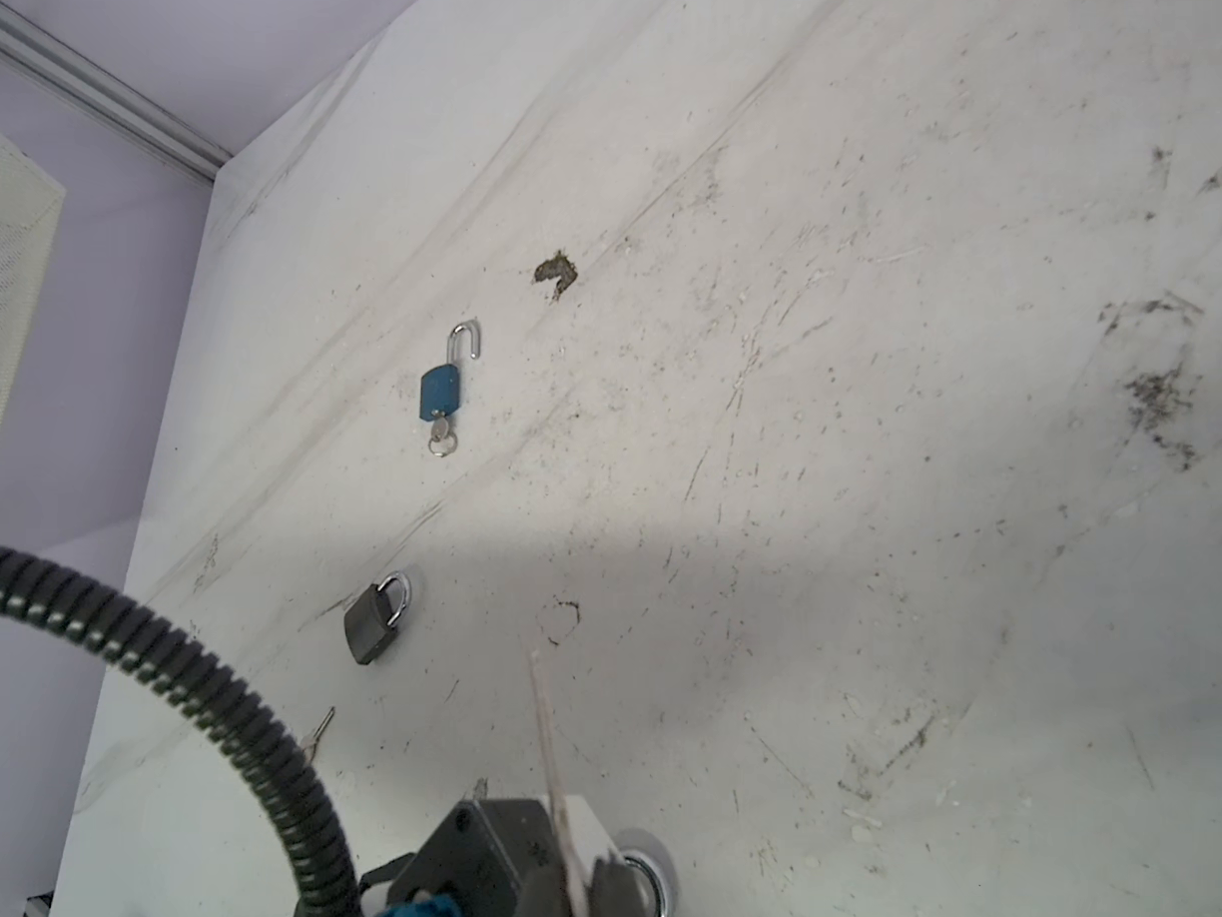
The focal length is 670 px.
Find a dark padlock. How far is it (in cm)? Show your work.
Position in the image: (372, 621)
Opposite edges: (348, 647), (411, 584)
Span in pixels = √((411 − 348)² + (647 − 584)²) = 89 px
Physical span ≈ 4.7 cm
Depth = focal length × physical span ÷ span in pixels = 670 × 4.7 ÷ 89 = 35.4 cm
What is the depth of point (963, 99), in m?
0.24
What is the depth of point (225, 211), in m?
0.69
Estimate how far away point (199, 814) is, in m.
0.46
